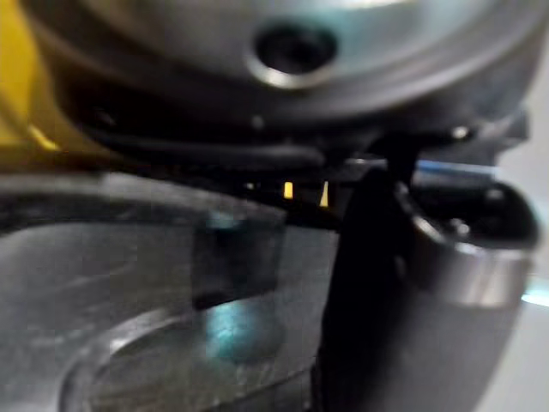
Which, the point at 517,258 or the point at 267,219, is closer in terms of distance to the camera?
the point at 517,258

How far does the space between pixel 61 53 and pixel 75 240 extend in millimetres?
41

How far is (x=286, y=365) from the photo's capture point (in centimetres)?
9.9

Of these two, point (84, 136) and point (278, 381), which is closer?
point (84, 136)

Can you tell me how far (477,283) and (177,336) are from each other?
0.082 meters

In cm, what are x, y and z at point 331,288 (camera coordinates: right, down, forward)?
(1.3, 1.9, 7.2)

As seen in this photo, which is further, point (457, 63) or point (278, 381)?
point (278, 381)

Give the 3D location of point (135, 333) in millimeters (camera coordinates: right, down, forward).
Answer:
(-45, 34, 76)

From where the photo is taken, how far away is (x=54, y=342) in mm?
67

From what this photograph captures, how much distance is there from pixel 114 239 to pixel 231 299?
0.038m

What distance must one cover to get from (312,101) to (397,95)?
0.015 m

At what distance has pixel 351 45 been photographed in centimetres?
4.3

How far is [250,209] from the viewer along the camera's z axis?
0.069m

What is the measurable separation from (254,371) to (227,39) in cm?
10.3

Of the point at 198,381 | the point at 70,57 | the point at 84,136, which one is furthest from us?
the point at 198,381

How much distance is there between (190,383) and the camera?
89mm

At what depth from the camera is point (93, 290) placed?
0.067 metres

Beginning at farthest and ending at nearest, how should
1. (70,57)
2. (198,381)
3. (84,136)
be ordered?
(198,381)
(84,136)
(70,57)

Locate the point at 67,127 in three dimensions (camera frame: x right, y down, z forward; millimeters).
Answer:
(-53, -22, 61)

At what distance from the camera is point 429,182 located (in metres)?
0.051

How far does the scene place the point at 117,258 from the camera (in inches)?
2.60

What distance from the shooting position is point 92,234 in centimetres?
6.1
